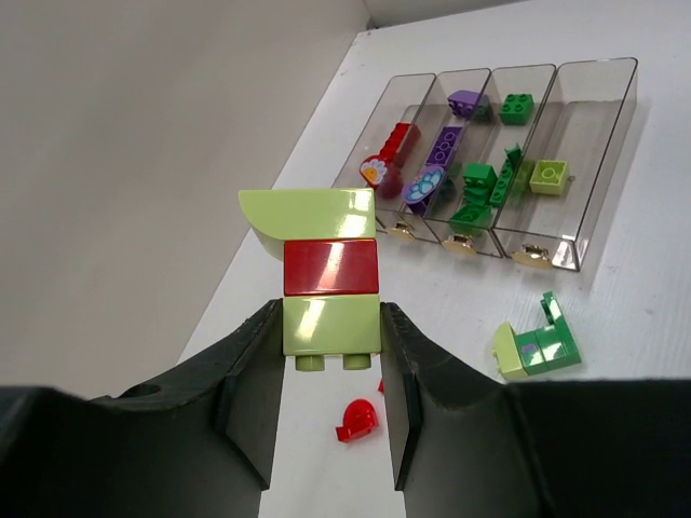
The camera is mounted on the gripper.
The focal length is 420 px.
From the camera's viewpoint, the closer of the spot at pixel <243, 339> and the spot at pixel <121, 120> is the spot at pixel <243, 339>.
From the camera's viewpoint, the closer of the spot at pixel <53, 59> and the spot at pixel <220, 256> is the spot at pixel <53, 59>.
From the camera's viewpoint, the closer of the spot at pixel <427, 130> and the spot at pixel <621, 60> is the spot at pixel <621, 60>.
The spot at pixel <24, 275> sits forty-nine centimetres from the camera.
The distance separating the spot at pixel <121, 120> and the spot at pixel <427, 130> is roughly forty-two centimetres.
As the crow flies, the spot at pixel <220, 256> to the spot at pixel <24, 275> is twenty-seven centimetres.
